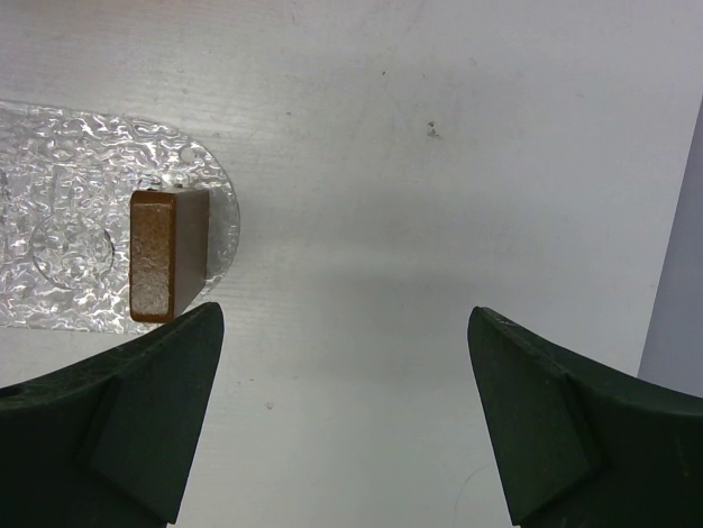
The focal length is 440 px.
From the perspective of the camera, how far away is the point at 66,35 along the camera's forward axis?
24.1 centimetres

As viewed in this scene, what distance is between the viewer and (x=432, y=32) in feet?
0.865

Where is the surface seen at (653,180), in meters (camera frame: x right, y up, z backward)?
(0.208, 0.058, -0.300)

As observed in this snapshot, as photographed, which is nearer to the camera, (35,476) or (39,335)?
(35,476)

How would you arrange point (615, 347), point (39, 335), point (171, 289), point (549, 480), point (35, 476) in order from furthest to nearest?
1. point (615, 347)
2. point (39, 335)
3. point (171, 289)
4. point (549, 480)
5. point (35, 476)

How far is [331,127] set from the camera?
0.268m

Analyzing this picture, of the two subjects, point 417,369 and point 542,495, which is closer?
point 542,495

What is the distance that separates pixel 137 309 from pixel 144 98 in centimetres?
13.1

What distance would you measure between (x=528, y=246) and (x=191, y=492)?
0.287m

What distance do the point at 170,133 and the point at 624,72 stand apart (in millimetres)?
289

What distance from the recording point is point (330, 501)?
1.047ft

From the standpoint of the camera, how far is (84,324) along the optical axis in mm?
273

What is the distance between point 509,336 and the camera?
4.41 inches

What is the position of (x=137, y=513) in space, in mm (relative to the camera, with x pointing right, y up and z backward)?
(-44, -52, -91)

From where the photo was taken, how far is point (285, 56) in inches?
10.12

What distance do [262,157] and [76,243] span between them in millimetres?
122

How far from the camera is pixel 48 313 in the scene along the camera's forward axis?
26.9cm

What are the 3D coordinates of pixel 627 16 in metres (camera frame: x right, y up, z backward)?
(0.175, 0.157, -0.276)

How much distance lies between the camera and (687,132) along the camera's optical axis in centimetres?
29.6

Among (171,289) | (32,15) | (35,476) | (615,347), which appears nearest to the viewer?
(35,476)

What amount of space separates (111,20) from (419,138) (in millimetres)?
188

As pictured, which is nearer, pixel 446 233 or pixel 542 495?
pixel 542 495

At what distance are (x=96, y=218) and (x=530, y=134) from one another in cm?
27.5
